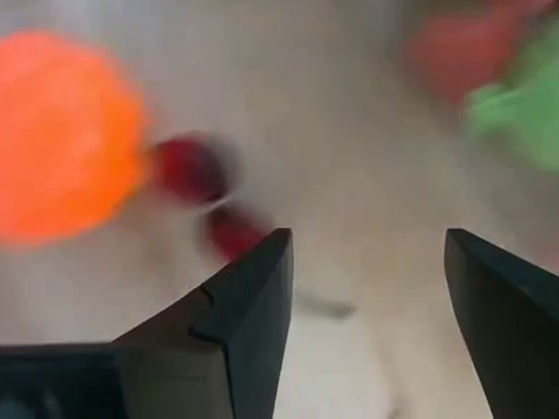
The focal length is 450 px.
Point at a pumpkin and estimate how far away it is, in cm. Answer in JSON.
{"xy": [26, 133], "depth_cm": 10.1}
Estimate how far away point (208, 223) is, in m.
0.139
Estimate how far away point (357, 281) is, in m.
0.147
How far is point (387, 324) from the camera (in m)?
0.149
